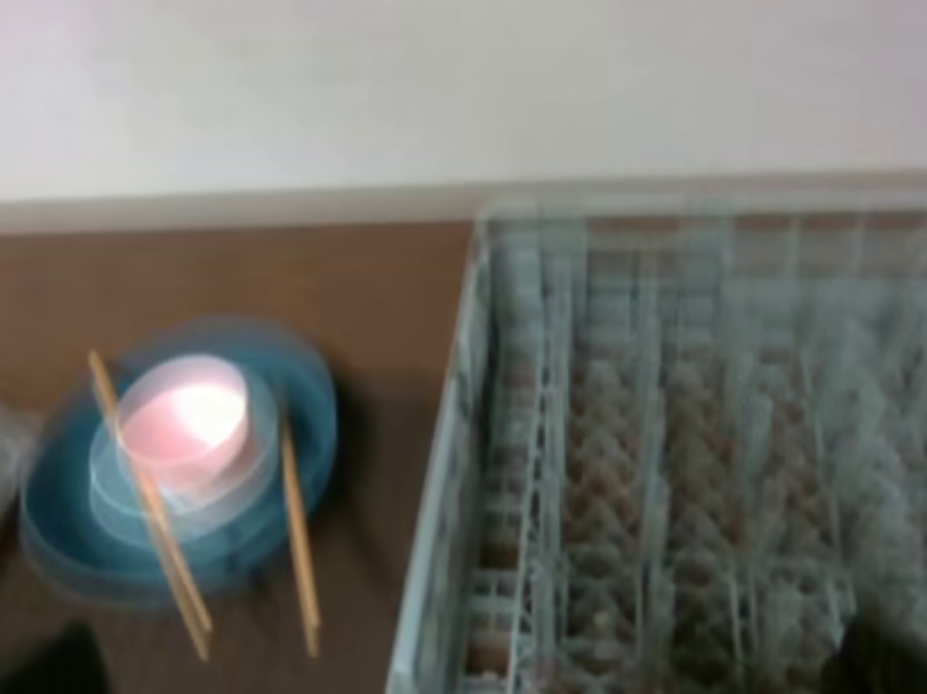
Operator: To set a cup down as far from the pink-white cup as possible, which side of the image should it go on, right or left?
Robot: right
Operator: To set a cup down right next to the pink-white cup, which side of the image should it go on, left or right?
Robot: left
